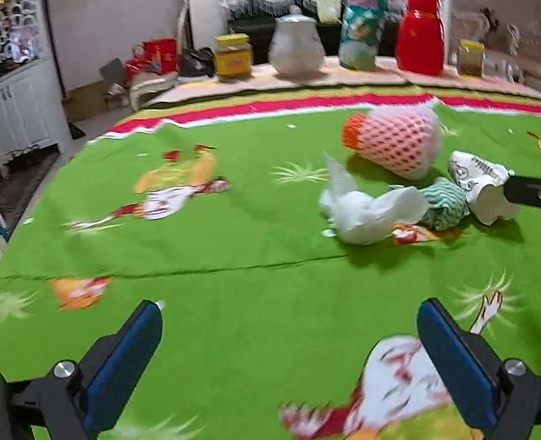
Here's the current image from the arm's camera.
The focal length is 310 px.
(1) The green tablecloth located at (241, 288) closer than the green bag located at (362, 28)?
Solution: Yes.
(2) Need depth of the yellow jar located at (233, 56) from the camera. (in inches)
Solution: 25.2
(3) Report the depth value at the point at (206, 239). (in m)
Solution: 0.254
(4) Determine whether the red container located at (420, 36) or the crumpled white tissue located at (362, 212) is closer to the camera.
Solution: crumpled white tissue
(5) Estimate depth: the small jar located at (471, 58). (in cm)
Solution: 67.7
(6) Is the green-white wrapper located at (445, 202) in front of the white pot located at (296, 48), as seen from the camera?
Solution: Yes.
